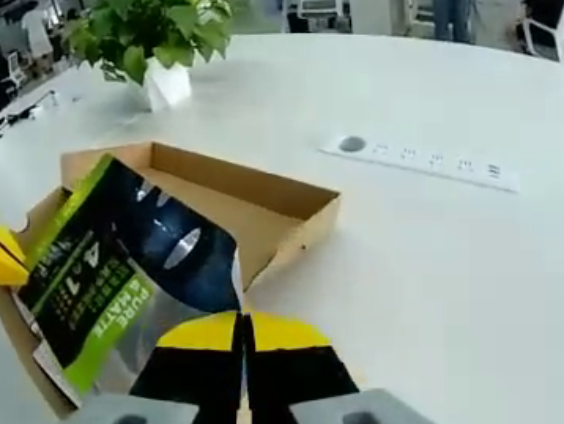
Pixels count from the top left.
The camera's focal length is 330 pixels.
### How far back from the lens is the potted plant at <152, 32> (millimeters)?
537 mm

### How far back from the lens is the white desk at <495, 268> (millimeters)?
285 mm

### How far back from the lens is the spot at <18, 21> (millimeters)?
3929 mm

### How far back from the lens is the spot at <441, 27> (millimeters)?
2124 mm

